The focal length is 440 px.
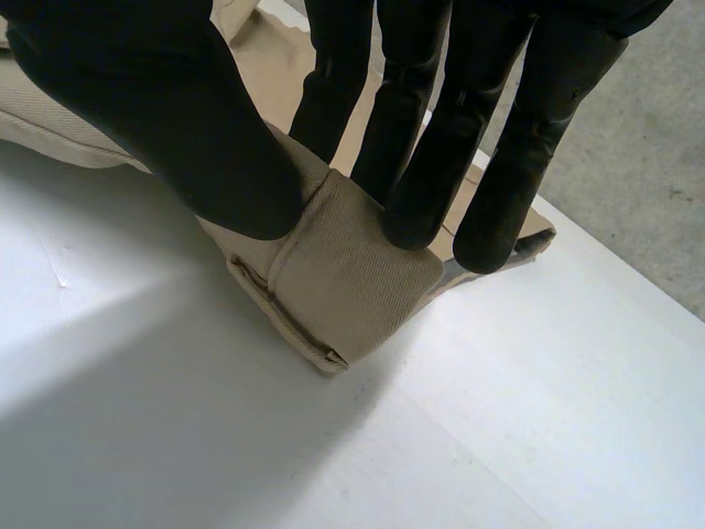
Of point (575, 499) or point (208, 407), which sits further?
point (575, 499)

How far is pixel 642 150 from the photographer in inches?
22.47

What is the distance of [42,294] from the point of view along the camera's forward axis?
13.5cm

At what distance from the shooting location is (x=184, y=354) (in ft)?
0.476

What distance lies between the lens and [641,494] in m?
0.227

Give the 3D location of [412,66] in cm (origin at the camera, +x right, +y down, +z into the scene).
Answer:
(2.0, -6.1, 13.5)

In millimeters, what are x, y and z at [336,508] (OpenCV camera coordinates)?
(-4, 78, 135)

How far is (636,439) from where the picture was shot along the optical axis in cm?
26.4

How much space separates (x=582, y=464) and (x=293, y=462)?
162 mm

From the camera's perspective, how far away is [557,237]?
20.16 inches

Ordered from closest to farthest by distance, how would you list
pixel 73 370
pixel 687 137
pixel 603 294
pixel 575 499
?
1. pixel 73 370
2. pixel 575 499
3. pixel 603 294
4. pixel 687 137

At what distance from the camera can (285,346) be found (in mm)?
169

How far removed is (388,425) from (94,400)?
10.3 cm

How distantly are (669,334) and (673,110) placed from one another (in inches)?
11.35

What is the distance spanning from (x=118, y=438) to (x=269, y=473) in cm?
4.4

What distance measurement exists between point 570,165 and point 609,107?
0.087 m

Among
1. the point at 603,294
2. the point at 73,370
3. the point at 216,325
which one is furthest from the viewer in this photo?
the point at 603,294

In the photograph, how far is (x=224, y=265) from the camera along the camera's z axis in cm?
18.3

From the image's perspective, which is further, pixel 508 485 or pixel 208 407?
pixel 508 485

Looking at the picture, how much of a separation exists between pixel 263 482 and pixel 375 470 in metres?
0.042

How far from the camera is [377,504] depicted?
0.144 meters

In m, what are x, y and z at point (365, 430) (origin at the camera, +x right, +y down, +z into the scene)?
(0.006, 0.063, 0.162)

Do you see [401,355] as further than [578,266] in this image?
No
